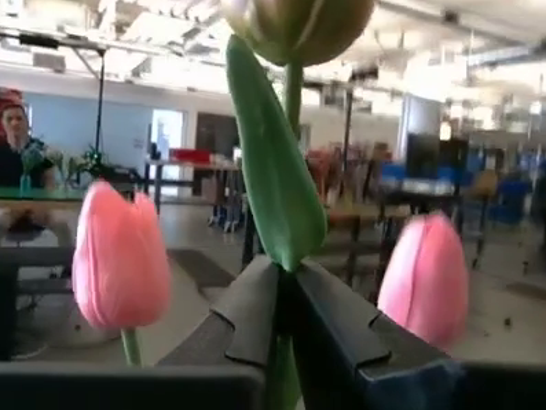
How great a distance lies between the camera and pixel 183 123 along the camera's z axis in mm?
5394

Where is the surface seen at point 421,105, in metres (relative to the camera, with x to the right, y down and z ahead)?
(1.672, -1.129, 5.137)

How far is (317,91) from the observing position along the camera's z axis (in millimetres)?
5140

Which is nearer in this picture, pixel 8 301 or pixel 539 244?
pixel 8 301

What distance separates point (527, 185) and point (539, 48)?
154.0 cm

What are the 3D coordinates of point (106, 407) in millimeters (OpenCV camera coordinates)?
(-13, 16, 34)

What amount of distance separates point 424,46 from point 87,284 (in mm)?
5704

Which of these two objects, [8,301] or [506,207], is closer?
[8,301]

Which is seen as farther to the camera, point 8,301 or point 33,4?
point 33,4

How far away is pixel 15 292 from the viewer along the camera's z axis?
2570mm

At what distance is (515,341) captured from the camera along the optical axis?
341.2 centimetres

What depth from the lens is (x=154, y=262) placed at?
15.0 centimetres

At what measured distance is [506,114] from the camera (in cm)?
531.4

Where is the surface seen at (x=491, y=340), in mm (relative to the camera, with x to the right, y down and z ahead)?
(1619, 1006, 3403)

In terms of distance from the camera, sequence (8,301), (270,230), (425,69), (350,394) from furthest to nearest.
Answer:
(425,69)
(8,301)
(270,230)
(350,394)

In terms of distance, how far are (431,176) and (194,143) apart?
274.4cm

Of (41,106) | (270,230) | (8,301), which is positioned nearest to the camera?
(270,230)

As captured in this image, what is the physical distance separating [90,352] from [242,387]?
3060 mm

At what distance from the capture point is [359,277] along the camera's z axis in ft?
14.006

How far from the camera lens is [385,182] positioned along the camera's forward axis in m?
4.533

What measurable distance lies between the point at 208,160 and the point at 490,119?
3.367 metres

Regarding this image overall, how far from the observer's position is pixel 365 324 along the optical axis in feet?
0.234

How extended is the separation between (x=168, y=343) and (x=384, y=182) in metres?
2.667
